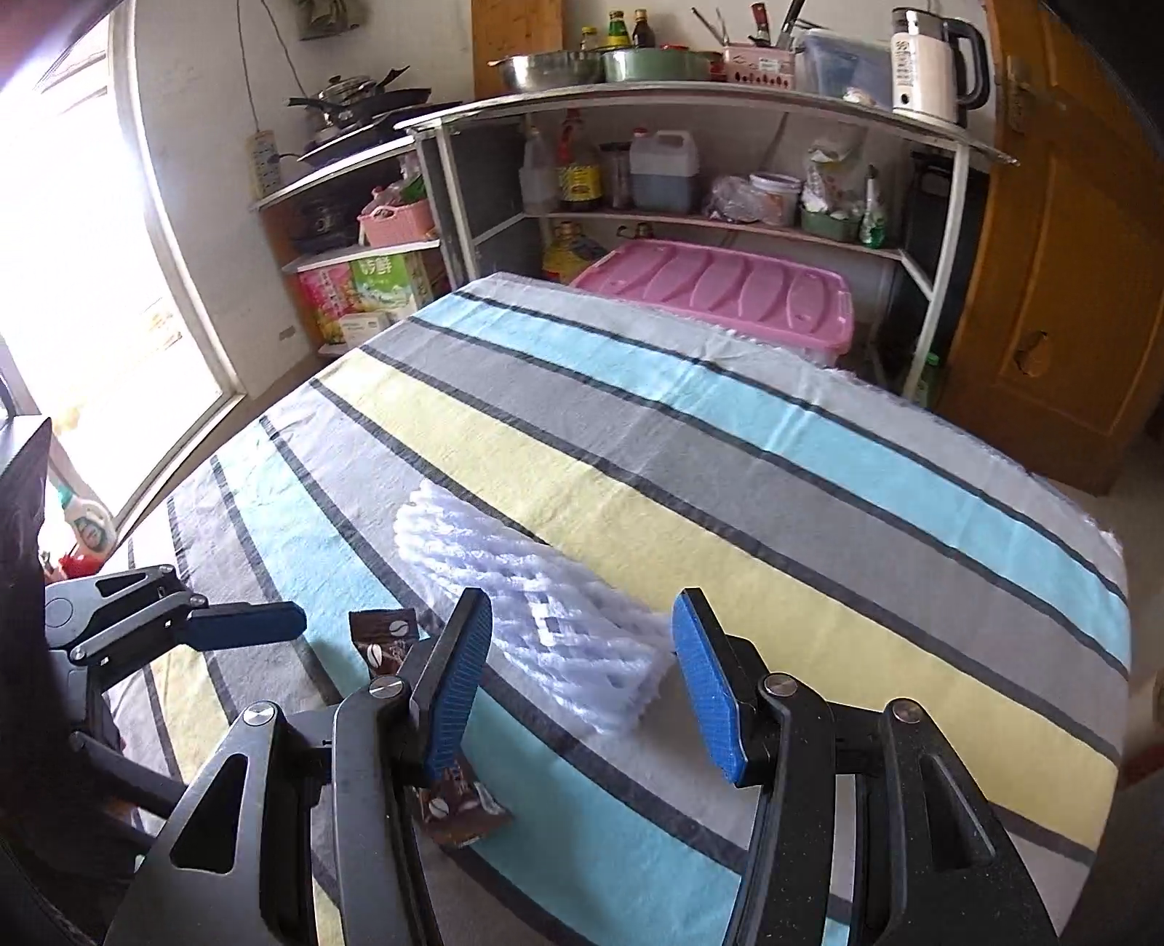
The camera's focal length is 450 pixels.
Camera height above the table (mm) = 146
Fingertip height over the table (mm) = 26
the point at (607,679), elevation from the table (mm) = 29
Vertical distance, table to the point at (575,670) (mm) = 28
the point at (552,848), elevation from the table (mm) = 0
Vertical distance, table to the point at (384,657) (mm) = 19
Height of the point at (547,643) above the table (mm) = 28
